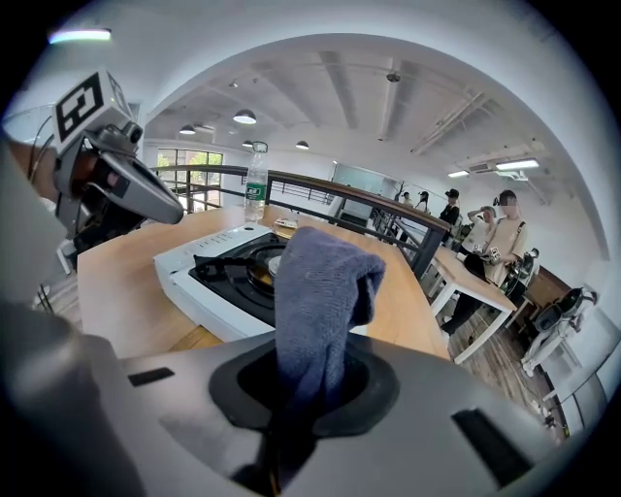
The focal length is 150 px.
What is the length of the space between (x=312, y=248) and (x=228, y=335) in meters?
0.15

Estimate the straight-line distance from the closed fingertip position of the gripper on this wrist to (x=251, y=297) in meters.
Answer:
0.09

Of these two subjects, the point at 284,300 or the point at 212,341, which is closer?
the point at 284,300

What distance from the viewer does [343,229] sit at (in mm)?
825

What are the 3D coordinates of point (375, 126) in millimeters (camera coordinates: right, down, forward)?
(2127, -4108, 3590)

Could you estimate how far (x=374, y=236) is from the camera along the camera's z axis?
915 millimetres

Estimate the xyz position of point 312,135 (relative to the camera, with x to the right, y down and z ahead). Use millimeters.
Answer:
(114, -4487, 4636)

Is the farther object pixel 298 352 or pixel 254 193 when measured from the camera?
pixel 254 193

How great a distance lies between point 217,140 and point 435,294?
7.63m

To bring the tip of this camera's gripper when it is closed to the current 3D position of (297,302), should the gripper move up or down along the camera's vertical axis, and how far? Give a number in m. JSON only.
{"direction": "up", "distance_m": 0.027}

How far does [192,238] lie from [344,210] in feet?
19.76

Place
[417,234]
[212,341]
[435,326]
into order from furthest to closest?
[417,234] > [435,326] > [212,341]

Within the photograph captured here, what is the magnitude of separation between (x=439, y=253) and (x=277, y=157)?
6546 millimetres

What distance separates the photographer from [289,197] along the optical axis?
6.02 meters

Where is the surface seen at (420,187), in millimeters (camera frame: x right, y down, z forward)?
(4006, -2404, 4288)

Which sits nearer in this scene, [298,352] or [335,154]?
[298,352]

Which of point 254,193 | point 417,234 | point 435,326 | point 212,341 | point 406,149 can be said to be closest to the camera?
point 212,341

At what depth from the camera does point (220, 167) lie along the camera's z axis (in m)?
1.13

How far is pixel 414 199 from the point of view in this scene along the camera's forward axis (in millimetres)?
4516

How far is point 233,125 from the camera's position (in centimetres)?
414.4

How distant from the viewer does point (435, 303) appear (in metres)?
0.77

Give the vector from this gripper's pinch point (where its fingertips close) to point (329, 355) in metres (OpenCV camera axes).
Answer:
(0.017, -0.001, -0.041)

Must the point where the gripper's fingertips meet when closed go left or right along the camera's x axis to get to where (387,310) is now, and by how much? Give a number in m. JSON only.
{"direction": "right", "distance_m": 0.188}

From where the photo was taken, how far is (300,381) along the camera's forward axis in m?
0.06

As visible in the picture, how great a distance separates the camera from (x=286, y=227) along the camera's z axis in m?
0.63

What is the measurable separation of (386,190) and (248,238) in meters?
6.09

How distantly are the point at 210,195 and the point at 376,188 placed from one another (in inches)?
253.64
